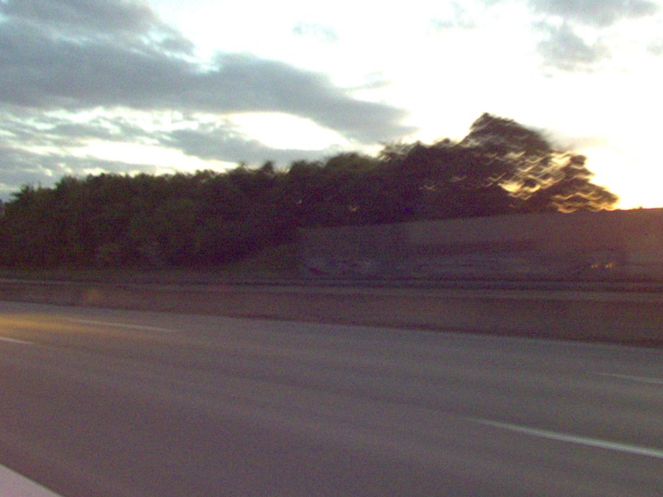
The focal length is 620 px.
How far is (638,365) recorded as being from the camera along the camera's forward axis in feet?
32.3

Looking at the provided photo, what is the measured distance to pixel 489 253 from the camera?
39535mm

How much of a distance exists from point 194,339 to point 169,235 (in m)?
58.9

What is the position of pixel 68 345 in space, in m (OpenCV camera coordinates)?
(-5.80, 2.10, 13.99)

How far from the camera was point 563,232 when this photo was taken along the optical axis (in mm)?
36149

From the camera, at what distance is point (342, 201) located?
62974 mm

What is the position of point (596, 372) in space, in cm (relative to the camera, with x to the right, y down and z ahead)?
(394, 180, 912)

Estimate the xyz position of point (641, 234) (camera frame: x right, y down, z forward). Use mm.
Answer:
(16783, -732, 33200)

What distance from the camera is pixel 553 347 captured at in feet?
41.7

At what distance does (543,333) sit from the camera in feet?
45.0

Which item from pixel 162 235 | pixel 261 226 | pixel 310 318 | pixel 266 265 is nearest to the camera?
pixel 310 318

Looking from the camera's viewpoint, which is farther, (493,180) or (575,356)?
(493,180)

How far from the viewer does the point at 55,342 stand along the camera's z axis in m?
14.9

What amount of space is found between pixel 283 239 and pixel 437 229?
2665 cm

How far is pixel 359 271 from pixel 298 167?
2291 cm

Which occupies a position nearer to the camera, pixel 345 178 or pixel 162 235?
pixel 345 178

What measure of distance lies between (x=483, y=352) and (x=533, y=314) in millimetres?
2782

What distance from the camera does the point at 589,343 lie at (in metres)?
12.9

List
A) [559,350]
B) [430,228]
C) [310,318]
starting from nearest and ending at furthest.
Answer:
[559,350] → [310,318] → [430,228]

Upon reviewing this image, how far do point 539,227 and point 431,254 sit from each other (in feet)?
26.6

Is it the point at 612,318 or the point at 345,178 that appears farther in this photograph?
the point at 345,178

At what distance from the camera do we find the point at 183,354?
12.2 meters

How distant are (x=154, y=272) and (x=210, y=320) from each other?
180ft
